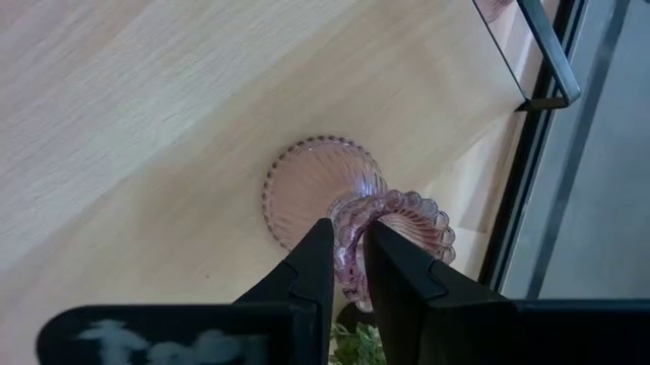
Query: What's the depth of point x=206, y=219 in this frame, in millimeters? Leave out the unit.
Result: 174
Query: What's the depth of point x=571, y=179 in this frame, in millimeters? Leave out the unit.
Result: 1559
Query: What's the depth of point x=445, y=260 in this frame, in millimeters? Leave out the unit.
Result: 106
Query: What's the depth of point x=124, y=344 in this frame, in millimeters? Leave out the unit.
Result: 34
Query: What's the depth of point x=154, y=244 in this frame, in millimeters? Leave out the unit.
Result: 169
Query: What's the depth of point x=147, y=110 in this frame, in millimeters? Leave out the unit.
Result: 160
